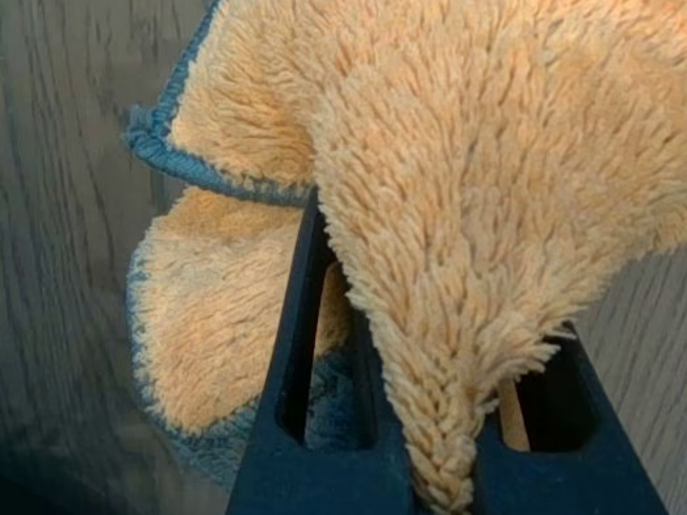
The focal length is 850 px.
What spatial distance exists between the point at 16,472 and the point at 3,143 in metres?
0.223

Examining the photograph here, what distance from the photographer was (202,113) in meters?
0.133

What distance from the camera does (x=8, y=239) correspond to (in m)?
0.461

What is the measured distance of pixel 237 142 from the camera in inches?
5.19

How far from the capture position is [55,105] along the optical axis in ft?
1.392

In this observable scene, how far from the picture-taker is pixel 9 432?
20.64 inches

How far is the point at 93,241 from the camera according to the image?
460 millimetres

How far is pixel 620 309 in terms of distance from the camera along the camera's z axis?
1.522 feet

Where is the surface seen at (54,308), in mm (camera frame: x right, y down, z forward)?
(-166, 28, 481)

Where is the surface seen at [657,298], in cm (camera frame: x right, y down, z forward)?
(17.1, 2.2, 46.0)

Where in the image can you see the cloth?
(548, 3)

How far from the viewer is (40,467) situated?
53.5 centimetres
